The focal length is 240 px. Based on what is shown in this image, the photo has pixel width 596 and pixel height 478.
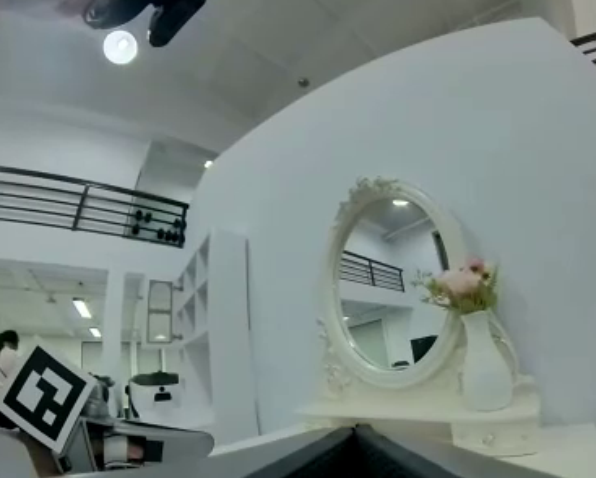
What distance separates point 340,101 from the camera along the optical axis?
125.9cm

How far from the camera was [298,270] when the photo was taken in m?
1.14

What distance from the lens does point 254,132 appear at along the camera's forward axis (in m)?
2.18

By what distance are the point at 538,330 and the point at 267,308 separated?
1179 millimetres

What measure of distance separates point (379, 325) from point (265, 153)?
1.50 m

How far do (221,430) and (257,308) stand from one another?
686mm

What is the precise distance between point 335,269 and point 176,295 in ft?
5.61

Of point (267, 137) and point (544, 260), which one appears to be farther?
point (267, 137)

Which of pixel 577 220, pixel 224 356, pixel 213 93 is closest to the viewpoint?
pixel 577 220

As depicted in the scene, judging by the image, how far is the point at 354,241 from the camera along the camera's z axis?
891 mm

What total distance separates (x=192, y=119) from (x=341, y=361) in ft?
16.54

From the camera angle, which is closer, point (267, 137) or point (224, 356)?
point (224, 356)

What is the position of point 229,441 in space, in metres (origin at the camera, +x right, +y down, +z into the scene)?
(-0.418, 1.013, 1.022)

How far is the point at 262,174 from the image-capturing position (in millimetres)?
1753

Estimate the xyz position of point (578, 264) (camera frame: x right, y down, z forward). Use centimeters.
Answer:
(60.4, 1.1, 32.7)

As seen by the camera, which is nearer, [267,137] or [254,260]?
[254,260]

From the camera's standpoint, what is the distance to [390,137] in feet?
2.96

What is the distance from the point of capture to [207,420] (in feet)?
3.55

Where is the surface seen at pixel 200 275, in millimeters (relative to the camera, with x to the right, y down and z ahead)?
(-636, 216, 1599)

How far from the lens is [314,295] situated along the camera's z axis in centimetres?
100.4

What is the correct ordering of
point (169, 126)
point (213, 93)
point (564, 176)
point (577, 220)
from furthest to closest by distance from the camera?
point (213, 93)
point (169, 126)
point (564, 176)
point (577, 220)

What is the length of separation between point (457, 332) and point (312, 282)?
0.65 m

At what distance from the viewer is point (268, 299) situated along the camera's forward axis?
128.7 centimetres
